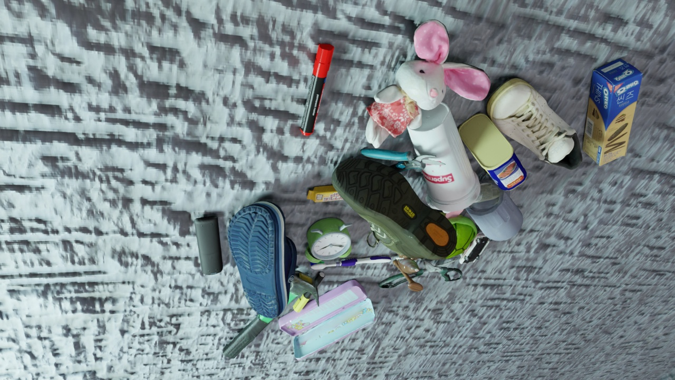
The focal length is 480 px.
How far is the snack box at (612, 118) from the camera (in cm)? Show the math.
Edge pixels: (621, 58), (598, 164)
Physical span across the view ≈ 20.1 cm
Span in the image = √((621 - 598)² + (164 - 58)²) = 108 px
Distance from the camera = focal length · physical span / span in the image = 480 · 20.1 / 108 = 89.3 cm
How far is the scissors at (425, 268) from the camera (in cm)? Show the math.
Edge pixels: (379, 283), (462, 273)
Physical span across the view ≈ 19.7 cm
Span in the image = √((462 - 379)² + (283 - 273)²) = 84 px
Distance from the camera = focal length · physical span / span in the image = 480 · 19.7 / 84 = 112.6 cm
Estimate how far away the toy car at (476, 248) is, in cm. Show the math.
Edge pixels: (483, 234), (460, 263)
Physical span across the view ≈ 8.4 cm
Span in the image = √((483 - 460)² + (263 - 234)²) = 37 px
Distance from the camera = focal length · physical span / span in the image = 480 · 8.4 / 37 = 109.0 cm
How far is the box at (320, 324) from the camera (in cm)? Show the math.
Edge pixels: (293, 341), (371, 300)
Physical span across the view ≈ 20.1 cm
Span in the image = √((371 - 293)² + (341 - 300)²) = 88 px
Distance from the camera = focal length · physical span / span in the image = 480 · 20.1 / 88 = 109.6 cm
